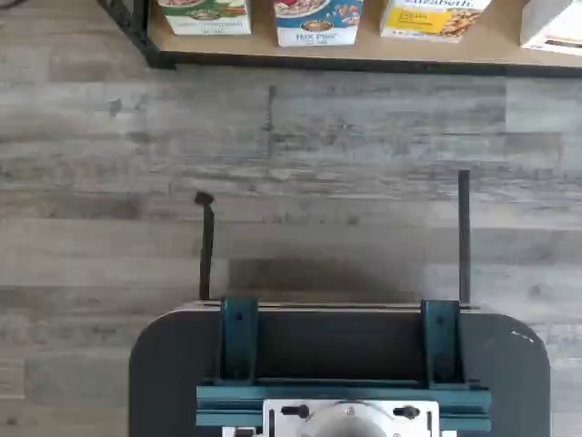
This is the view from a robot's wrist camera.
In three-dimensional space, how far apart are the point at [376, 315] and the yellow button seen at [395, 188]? I don't see a yellow button.
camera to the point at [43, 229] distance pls 100.2 centimetres, roughly.
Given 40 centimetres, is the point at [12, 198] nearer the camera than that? no
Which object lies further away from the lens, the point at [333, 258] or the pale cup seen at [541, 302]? I can't find the pale cup in this picture.
